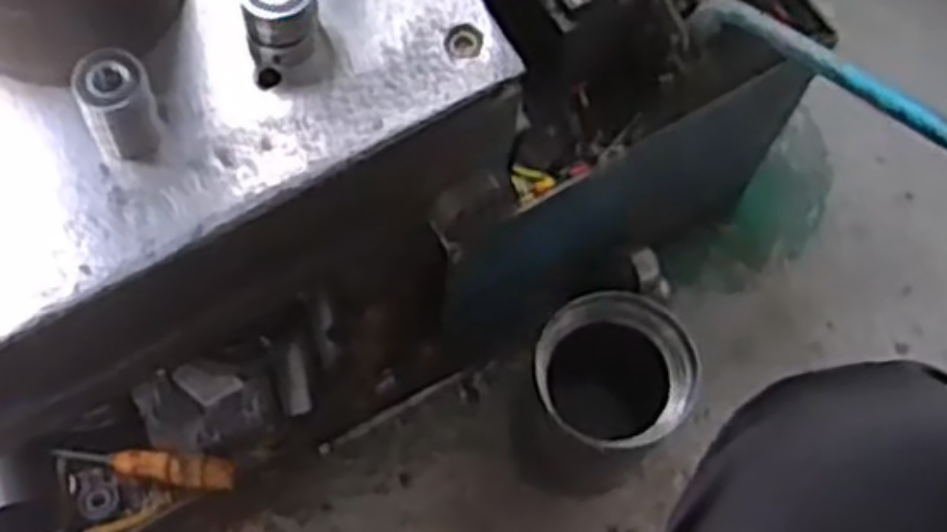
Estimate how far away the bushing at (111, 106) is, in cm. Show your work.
Edges: (100, 52), (135, 163)
Physical span ≈ 5.8 cm
Span in the image = sqrt((135 - 100)^2 + (163 - 52)^2) = 116 px
Focal length ≈ 1110 px
Depth = focal length * physical span / span in the image = 1110 * 5.8 / 116 = 55.5 cm
